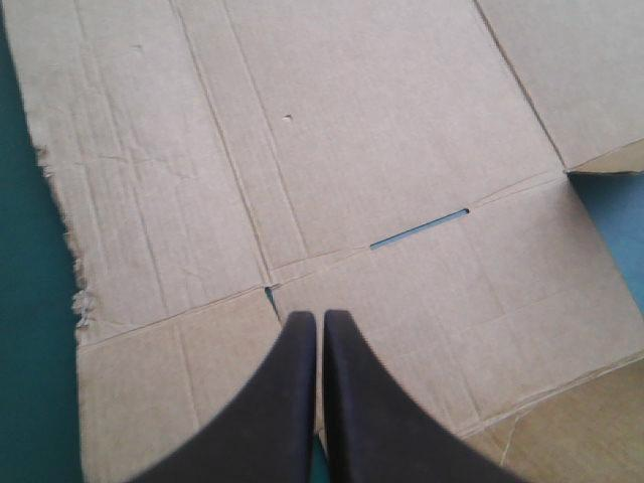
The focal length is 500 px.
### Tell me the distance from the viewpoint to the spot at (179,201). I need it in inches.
11.2 in, roughly.

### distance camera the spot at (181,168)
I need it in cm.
Somewhere near 29.2 cm.

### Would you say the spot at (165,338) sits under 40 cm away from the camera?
yes

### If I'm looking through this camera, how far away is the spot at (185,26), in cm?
Maybe 31.9 cm.

